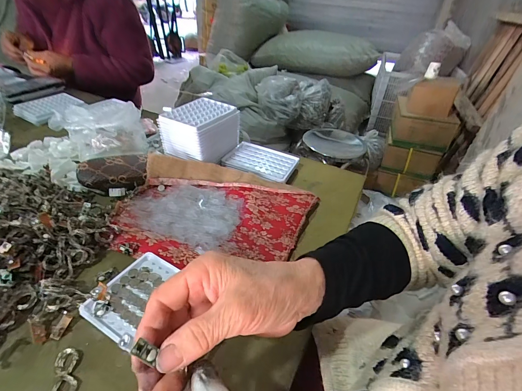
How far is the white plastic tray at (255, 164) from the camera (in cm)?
55.2
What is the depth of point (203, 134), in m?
0.500
